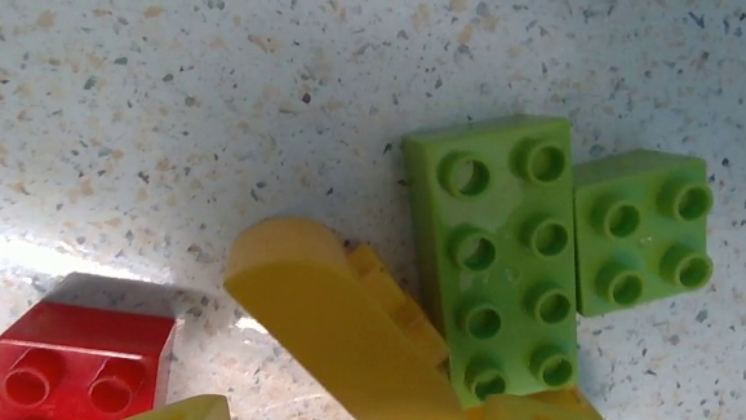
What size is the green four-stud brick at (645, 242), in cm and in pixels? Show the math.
True span ≈ 3.6 cm
Edges: (642, 150), (647, 301)
Span in the image = √((647 − 642)² + (301 − 150)²) = 151 px
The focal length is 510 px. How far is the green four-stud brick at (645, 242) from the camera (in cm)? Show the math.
Distance from the camera = focal length × true span / span in the image = 510 × 3.6 / 151 = 12.2 cm
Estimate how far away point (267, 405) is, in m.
0.133
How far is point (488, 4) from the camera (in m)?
0.113
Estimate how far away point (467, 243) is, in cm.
10.7
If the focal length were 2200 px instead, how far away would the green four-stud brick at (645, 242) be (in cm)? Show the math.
Distance from the camera = focal length × true span / span in the image = 2200 × 3.6 / 151 = 52.5 cm
